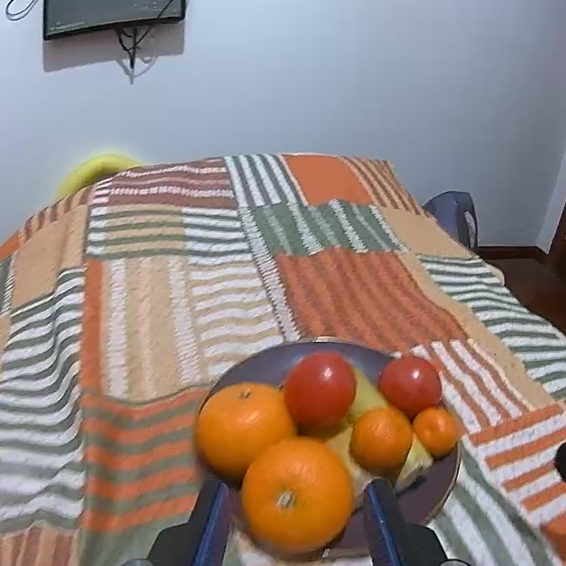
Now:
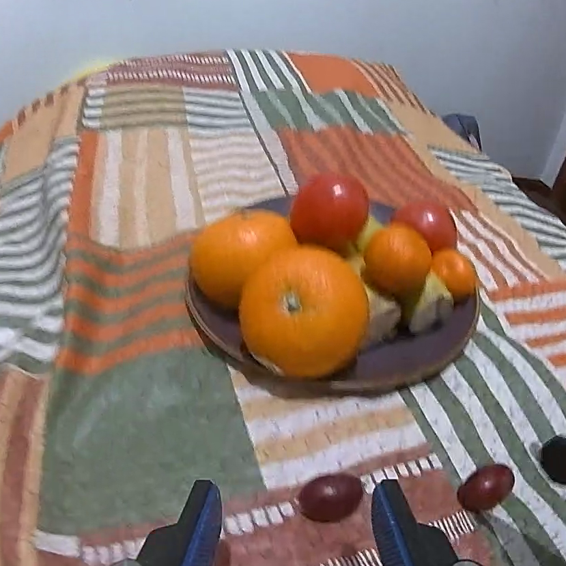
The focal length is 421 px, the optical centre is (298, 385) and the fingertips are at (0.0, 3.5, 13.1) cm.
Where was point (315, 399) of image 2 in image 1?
[310, 562]
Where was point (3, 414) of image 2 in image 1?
out of view
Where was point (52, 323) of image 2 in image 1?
[74, 479]
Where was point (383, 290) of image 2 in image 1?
[368, 468]
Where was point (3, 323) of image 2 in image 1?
[28, 473]
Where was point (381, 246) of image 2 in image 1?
[366, 431]
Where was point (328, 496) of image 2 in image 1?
out of view
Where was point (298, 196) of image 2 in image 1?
[291, 372]
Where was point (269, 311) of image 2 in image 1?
[265, 507]
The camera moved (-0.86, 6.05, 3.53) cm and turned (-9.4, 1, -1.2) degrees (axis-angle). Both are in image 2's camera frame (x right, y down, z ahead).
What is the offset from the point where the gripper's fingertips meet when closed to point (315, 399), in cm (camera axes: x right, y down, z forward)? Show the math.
Match in image 1: (310, 562)
Lens distortion: too large to triangulate
Depth ≈ 21.7 cm
Right of the camera = (x - centre x) * depth / focal length = (315 - 298) * 21.7 / 421 = 0.9 cm
Down from the camera = (y - centre y) * depth / focal length = (399 - 385) * 21.7 / 421 = 0.7 cm
Offset = (right, down, depth) - fingertips = (0.9, 0.7, 21.7) - (0.0, 3.5, 13.1) = (0.9, -2.8, 8.6) cm
Between the fingers? no
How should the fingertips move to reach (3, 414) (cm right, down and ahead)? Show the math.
Match in image 1: out of view, so can't triangulate
Depth ≈ 18.4 cm
Right of the camera ≈ -15.8 cm
Down from the camera ≈ 1.6 cm
Offset = (right, down, depth) - fingertips = (-15.8, 1.6, 18.4) - (0.0, 3.5, 13.1) = (-15.8, -1.9, 5.3) cm
Between the fingers? no
